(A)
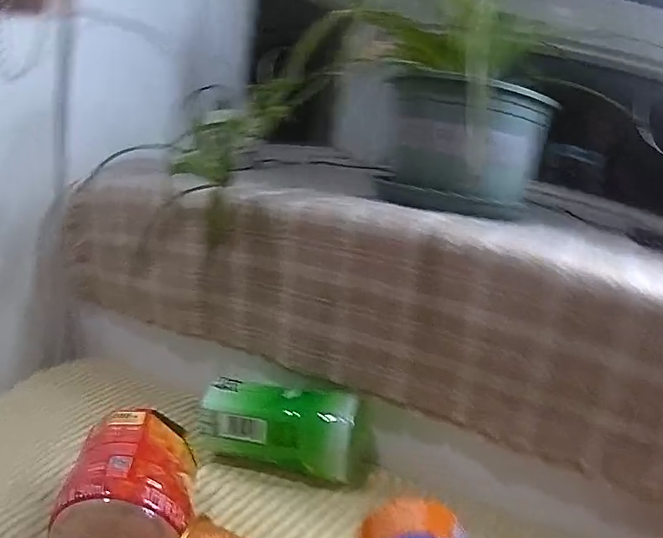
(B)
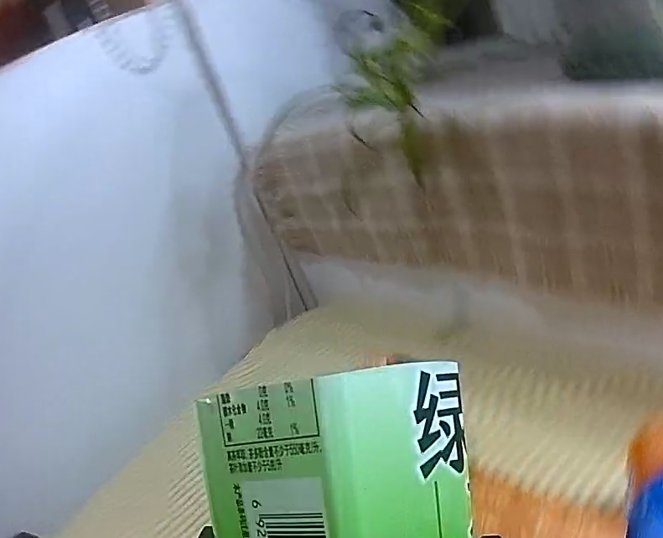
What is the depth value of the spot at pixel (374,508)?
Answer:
The distance between the camera and the spot at pixel (374,508) comes out to 3.0 in.
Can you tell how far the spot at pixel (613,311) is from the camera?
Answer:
The camera is separated from the spot at pixel (613,311) by 13.4 in.
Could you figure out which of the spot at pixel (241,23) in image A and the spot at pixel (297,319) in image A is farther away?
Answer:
Comparing the spot at pixel (241,23) in image A with the spot at pixel (297,319) in image A, the object at greater depth is the spot at pixel (241,23) in image A.
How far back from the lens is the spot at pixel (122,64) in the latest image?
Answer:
The z-distance from the camera to the spot at pixel (122,64) in the latest image is 18.5 in.
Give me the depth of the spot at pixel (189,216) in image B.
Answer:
From the lens, the spot at pixel (189,216) in image B is about 21.5 in away.
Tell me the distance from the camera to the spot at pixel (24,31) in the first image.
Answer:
Judging by eye, the spot at pixel (24,31) in the first image is 16.9 in from the camera.
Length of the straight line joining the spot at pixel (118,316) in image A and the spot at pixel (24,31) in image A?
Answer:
A straight line from the spot at pixel (118,316) in image A to the spot at pixel (24,31) in image A would be 13.1 in long.
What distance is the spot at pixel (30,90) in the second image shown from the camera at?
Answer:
The distance from the camera to the spot at pixel (30,90) in the second image shown is 16.2 in.
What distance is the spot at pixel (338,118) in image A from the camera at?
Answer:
The distance from the camera to the spot at pixel (338,118) in image A is 43.6 in.
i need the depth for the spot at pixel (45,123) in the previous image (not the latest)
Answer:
The depth of the spot at pixel (45,123) in the previous image (not the latest) is 19.3 in.
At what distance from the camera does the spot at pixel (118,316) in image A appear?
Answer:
The range from the camera to the spot at pixel (118,316) in image A is 20.3 in.
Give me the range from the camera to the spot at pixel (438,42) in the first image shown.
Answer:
The picture puts the spot at pixel (438,42) in the first image shown at a depth of 15.9 in.
